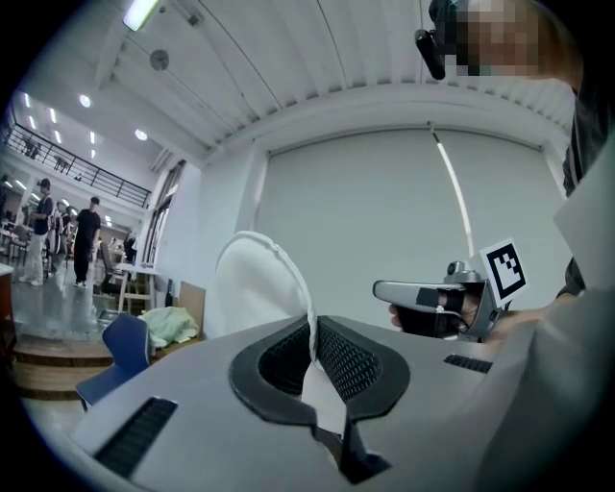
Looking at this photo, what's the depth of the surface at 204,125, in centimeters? Roughly 128.5 cm.
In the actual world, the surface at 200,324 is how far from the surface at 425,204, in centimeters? I'd say 214.1 cm.
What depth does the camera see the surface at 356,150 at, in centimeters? The camera is 112.0 cm from the surface at 356,150.
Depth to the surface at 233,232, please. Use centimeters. 115.0 cm from the camera.
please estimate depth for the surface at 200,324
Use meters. 1.088 m from the camera.
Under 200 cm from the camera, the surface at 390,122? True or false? True.
